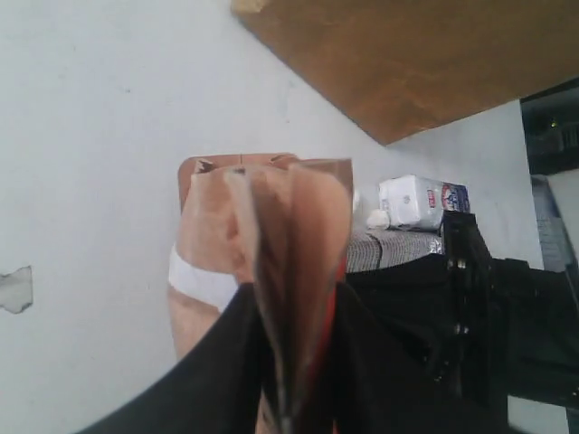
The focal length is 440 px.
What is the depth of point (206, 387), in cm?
7.1
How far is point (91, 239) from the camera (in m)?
0.26
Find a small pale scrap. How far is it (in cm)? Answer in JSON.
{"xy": [16, 284], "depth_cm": 22.6}
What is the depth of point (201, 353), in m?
0.08
